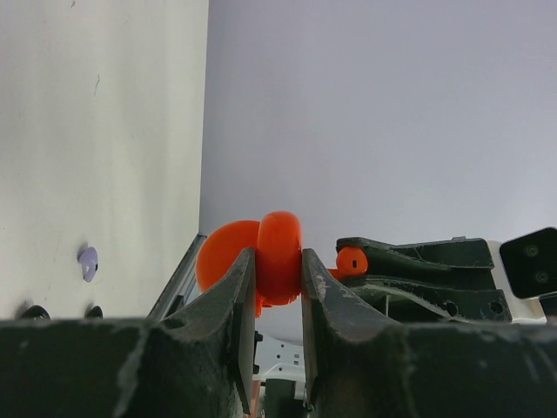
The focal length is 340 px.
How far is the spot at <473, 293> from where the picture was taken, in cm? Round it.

It's about 21 cm away.

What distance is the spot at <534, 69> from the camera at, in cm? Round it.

Around 64 cm.

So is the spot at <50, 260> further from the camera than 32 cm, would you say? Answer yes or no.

No.

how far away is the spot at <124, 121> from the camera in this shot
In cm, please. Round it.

Close to 33 cm.

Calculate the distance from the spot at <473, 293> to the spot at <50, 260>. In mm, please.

About 286 mm.

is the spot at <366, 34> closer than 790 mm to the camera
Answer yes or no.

Yes.

